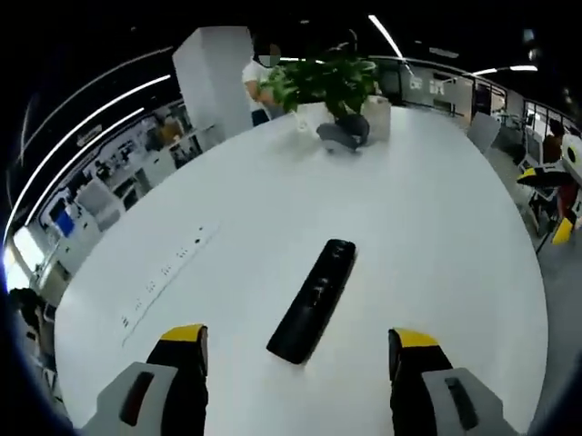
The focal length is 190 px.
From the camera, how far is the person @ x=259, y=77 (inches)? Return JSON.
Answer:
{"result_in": 40.2}
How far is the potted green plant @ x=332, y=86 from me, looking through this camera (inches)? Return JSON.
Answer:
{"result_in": 16.2}
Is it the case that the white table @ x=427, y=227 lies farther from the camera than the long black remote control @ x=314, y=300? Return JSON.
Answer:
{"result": true}
